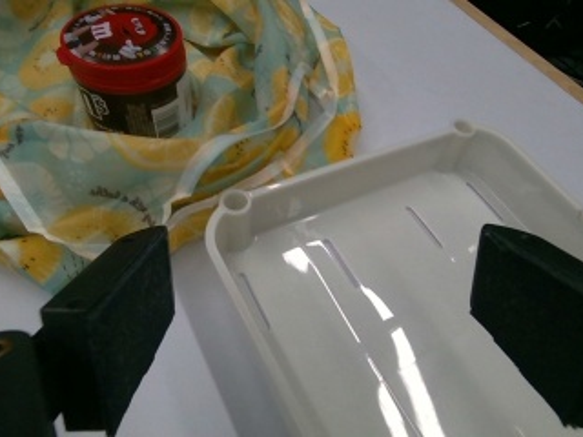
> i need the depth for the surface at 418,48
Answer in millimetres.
381 millimetres.
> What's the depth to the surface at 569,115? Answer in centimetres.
35.1 centimetres.
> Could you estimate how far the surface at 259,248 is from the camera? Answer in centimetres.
23.2 centimetres.
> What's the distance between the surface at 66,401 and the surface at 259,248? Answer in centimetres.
16.9 centimetres.
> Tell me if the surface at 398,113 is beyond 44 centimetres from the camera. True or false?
False.
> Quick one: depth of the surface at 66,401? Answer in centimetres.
6.4 centimetres.
